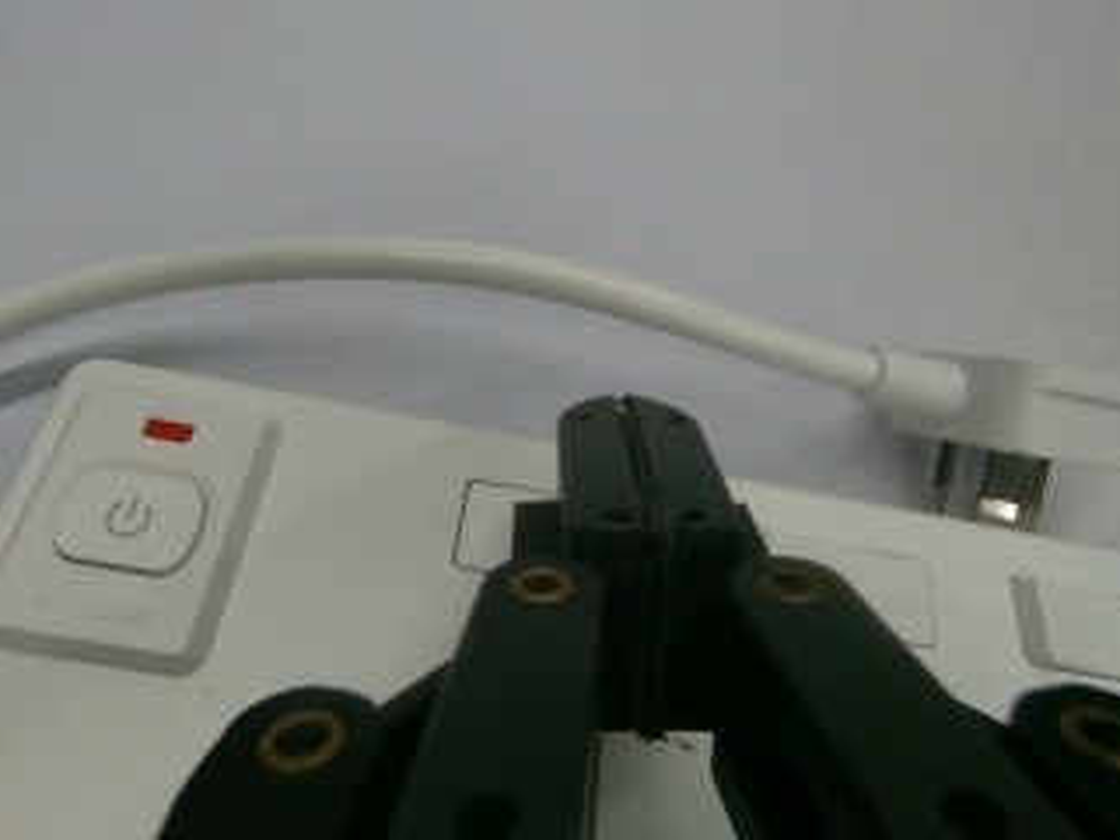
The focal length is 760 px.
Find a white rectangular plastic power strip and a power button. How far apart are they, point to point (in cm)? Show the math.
White rectangular plastic power strip: at (246, 537), depth ≈ 10.5 cm
Power button: at (131, 516), depth ≈ 10.1 cm
Gap in the image plane ≈ 1.4 cm
Depth gap = 10.5 - 10.1 = 0.4 cm
Distance = √(gap in the image plane² + depth gap²) = √(1.4² + 0.4²) = 1.5 cm
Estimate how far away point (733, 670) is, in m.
0.074
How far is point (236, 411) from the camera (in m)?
0.112
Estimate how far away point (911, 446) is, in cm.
16.2
